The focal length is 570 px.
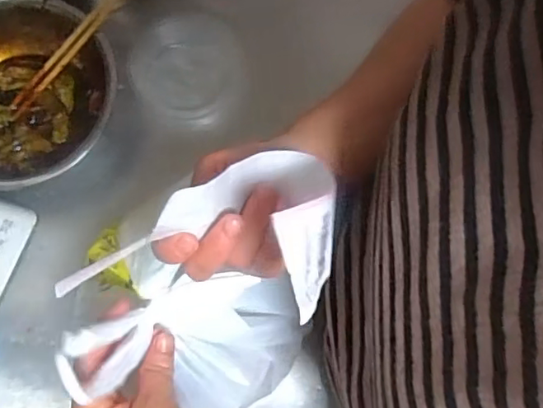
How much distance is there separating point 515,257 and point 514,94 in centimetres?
7.3

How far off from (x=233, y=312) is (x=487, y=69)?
23.1 centimetres

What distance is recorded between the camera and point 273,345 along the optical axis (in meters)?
0.427

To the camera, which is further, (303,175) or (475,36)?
(303,175)

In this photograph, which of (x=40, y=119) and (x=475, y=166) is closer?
(x=475, y=166)

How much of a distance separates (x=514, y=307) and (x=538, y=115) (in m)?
0.079

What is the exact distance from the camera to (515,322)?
0.213 metres

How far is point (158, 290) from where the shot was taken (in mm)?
389

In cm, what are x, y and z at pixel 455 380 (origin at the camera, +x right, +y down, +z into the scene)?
(7.1, 6.8, 22.9)

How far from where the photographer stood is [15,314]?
524 millimetres

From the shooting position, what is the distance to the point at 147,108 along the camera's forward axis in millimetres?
590

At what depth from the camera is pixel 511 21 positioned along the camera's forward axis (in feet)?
0.835

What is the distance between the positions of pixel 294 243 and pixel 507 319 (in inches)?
3.75

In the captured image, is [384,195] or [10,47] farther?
[10,47]

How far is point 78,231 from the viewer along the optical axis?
566 millimetres

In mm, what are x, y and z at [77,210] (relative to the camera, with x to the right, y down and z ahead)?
(-195, 6, 568)

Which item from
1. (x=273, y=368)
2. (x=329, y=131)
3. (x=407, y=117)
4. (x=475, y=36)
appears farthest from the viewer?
(x=273, y=368)

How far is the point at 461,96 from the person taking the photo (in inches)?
10.71

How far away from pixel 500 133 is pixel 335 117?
0.148 m

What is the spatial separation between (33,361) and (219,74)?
338 millimetres

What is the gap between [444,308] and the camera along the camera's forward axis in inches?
9.58

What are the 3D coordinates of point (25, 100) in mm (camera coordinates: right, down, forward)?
(-241, -101, 547)

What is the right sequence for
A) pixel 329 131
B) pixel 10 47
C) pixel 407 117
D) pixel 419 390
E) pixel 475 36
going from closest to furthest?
pixel 419 390 < pixel 475 36 < pixel 407 117 < pixel 329 131 < pixel 10 47
